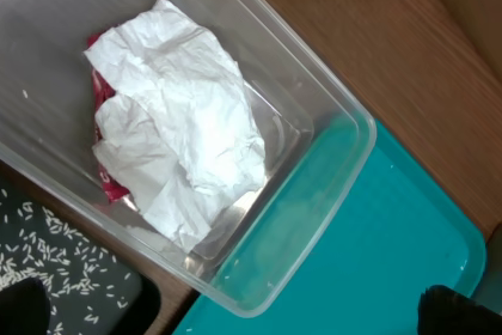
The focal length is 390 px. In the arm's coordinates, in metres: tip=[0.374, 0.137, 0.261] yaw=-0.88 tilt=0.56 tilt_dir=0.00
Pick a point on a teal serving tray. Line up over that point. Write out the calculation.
Teal serving tray: pixel (399, 245)
Spot straight below the gripper: (128, 195)
Offset right in the image: about 0.314 m
Offset up in the image: about -0.075 m
Image right, in the arm's axes = (cos(yaw), sin(yaw)) = (cos(-0.88), sin(-0.88)) = (0.637, -0.771)
Image up, in the arm's axes = (-sin(yaw), cos(yaw)) = (0.771, 0.637)
Move = offset right * image right + offset up * image up = 0.314 * (0.637, -0.771) + (-0.075) * (0.771, 0.637) = (0.142, -0.290) m
Target = tip + move = (0.374, 0.137) + (0.142, -0.290) = (0.516, -0.153) m
Distance to move = sqrt(0.142^2 + (-0.290)^2) = 0.323 m
Lined up already (within 0.02 m)? 0.323 >= 0.02, so no
